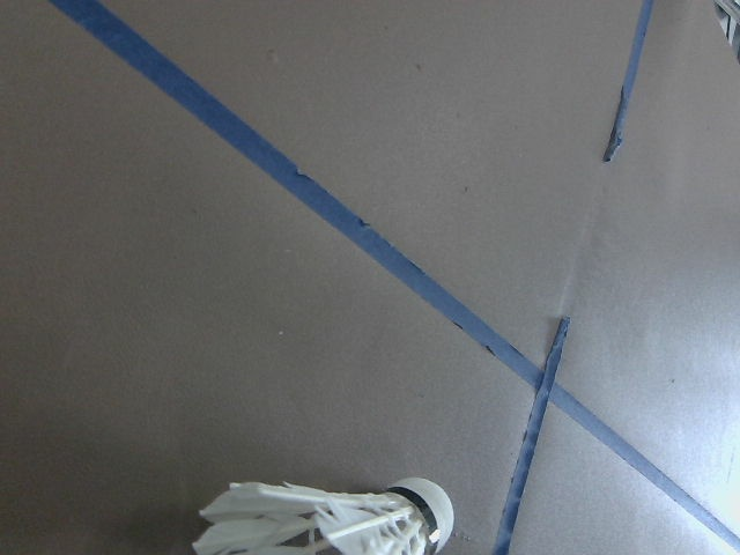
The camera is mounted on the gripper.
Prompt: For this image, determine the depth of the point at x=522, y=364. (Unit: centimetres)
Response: about 27.0cm

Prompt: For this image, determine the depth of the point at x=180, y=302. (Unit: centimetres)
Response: about 16.8cm

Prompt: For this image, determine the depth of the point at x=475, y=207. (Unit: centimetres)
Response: about 25.8cm

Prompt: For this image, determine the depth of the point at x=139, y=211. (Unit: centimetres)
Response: about 16.2cm

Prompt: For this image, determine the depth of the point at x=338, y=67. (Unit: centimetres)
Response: about 21.4cm

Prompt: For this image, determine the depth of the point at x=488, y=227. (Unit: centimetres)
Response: about 26.3cm

